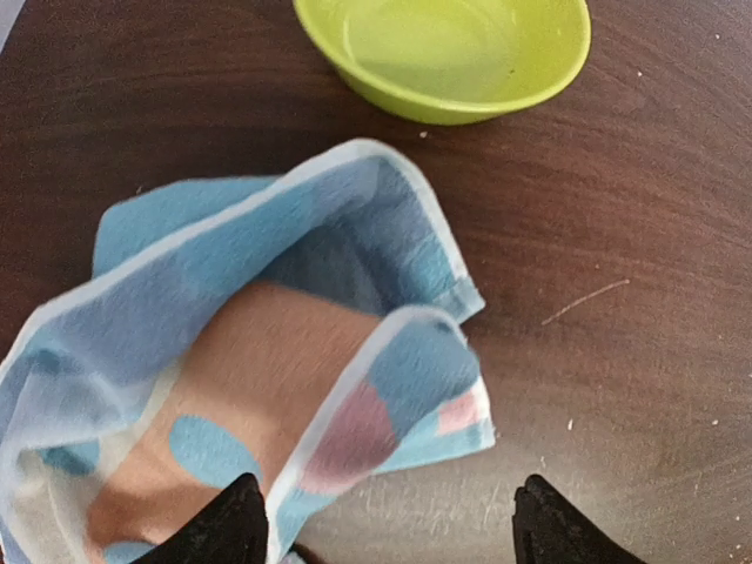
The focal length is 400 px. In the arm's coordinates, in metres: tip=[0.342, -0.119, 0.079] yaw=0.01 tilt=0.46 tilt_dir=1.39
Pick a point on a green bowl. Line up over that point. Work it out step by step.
Green bowl: at (447, 59)
Spot straight below the gripper: (384, 470)
Gap right in the picture ≈ 0.031 m
Gap up in the picture ≈ 0.161 m
Picture right, in the arm's axes = (cos(yaw), sin(yaw)) = (cos(0.01), sin(0.01)) = (1.000, 0.010)
Picture up, in the arm's axes = (-sin(yaw), cos(yaw)) = (-0.010, 1.000)
Move = gap right * picture right + gap up * picture up = 0.031 * (1.000, 0.010) + 0.161 * (-0.010, 1.000) = (0.029, 0.161) m
New position = tip + move = (0.342, -0.119) + (0.029, 0.161) = (0.371, 0.042) m
Length of the move = sqrt(0.029^2 + 0.161^2) = 0.164 m
Lined up already (within 0.02 m)? 0.164 >= 0.02, so no
